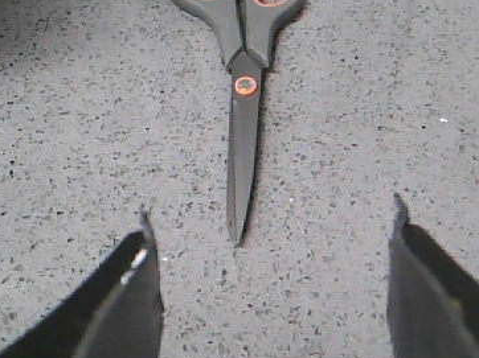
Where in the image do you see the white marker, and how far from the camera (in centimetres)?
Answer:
I can't find the white marker in this picture.
